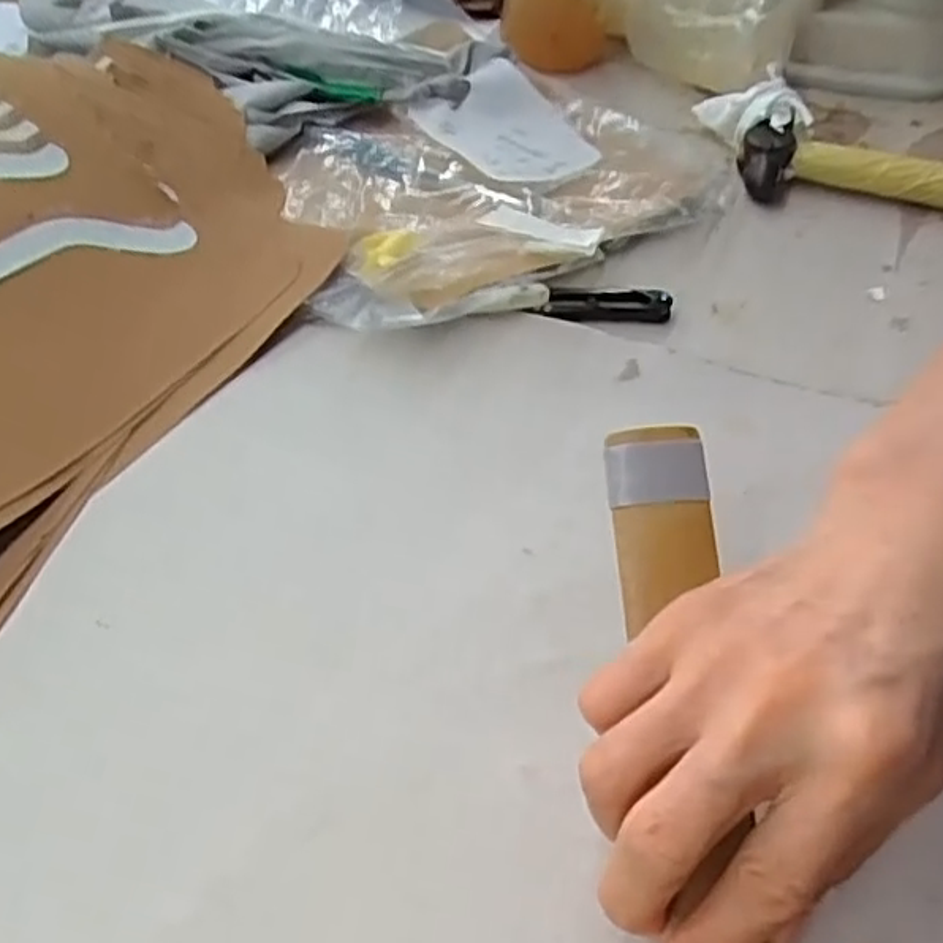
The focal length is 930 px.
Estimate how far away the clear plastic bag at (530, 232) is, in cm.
48.1
